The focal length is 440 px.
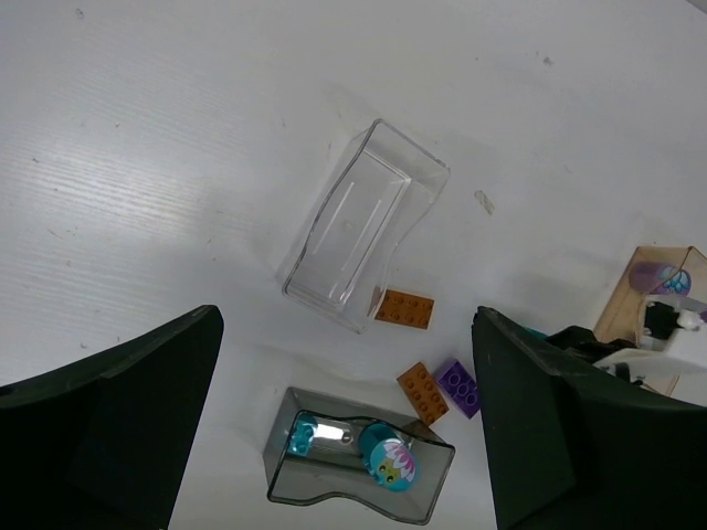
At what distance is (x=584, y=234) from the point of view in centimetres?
50.3

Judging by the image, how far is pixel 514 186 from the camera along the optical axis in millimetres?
465

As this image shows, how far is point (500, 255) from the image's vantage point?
0.469 meters

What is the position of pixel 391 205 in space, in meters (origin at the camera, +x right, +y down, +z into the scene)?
(0.037, -0.061, 0.422)

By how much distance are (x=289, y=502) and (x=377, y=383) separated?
0.451 ft

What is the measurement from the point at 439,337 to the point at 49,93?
40.2 cm

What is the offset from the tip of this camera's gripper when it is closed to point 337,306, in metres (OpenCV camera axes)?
(-0.009, 0.019, 0.267)

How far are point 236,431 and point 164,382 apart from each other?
1.052 feet

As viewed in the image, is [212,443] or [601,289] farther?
[601,289]

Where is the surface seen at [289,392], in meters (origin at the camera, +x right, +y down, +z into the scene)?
(-0.059, 0.115, 0.403)

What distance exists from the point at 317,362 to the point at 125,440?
32.9 centimetres

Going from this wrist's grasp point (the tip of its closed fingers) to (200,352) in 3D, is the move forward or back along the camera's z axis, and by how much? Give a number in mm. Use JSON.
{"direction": "back", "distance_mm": 18}

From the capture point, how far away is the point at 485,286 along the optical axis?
0.467 meters

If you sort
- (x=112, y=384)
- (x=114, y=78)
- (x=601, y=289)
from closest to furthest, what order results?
1. (x=112, y=384)
2. (x=114, y=78)
3. (x=601, y=289)

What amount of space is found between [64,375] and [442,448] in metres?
0.382

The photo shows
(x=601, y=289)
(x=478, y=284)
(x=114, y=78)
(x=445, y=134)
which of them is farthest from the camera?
(x=601, y=289)

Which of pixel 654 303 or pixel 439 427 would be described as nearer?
pixel 654 303

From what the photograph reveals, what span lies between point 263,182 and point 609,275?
1.388 ft

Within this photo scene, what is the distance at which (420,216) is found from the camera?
1.423ft

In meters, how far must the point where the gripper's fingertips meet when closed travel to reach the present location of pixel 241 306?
0.257

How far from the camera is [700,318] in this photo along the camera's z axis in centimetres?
28.2

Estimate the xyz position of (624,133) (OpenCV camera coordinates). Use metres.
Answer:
(0.319, -0.160, 0.506)

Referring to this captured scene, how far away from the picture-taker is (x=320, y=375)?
419 millimetres

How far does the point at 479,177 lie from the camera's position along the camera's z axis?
450 millimetres

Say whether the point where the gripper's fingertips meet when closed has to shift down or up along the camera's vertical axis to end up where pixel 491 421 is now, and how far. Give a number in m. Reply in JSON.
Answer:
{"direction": "down", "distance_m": 0.026}

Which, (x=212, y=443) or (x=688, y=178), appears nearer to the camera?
(x=212, y=443)

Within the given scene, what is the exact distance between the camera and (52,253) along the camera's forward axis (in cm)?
33.6
